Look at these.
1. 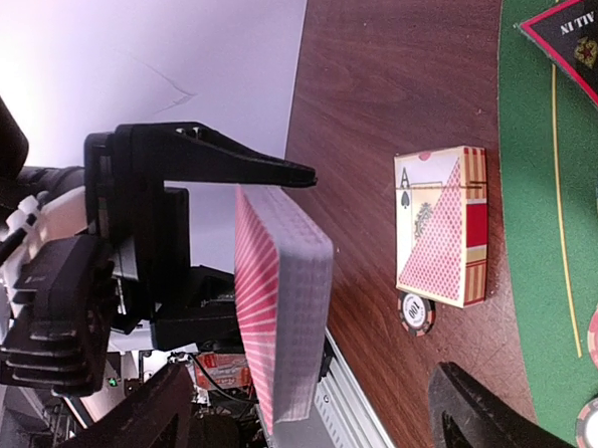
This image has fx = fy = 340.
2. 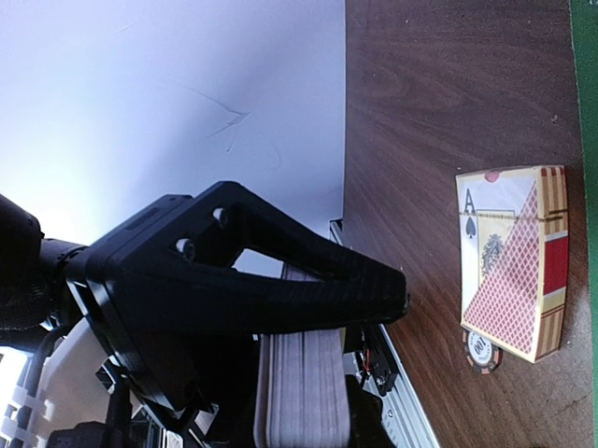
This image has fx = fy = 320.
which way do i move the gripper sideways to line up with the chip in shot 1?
Right.
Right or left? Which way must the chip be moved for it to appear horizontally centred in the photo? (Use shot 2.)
Left.
